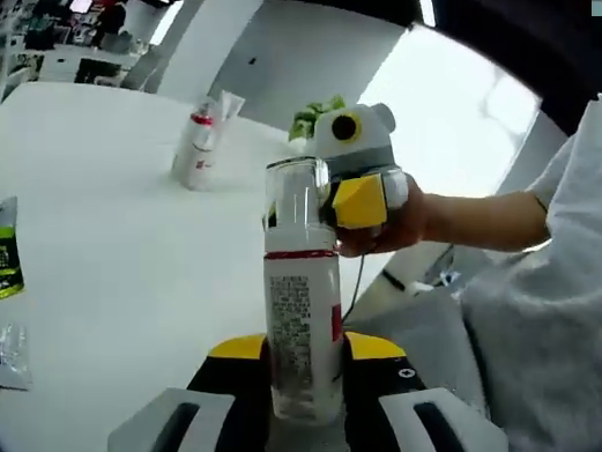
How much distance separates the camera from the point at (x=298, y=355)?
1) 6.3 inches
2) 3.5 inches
2
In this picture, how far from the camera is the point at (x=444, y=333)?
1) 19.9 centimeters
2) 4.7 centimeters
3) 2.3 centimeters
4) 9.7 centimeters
1
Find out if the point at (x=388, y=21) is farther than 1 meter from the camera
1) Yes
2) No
1
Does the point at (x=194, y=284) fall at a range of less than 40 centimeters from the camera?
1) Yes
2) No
1
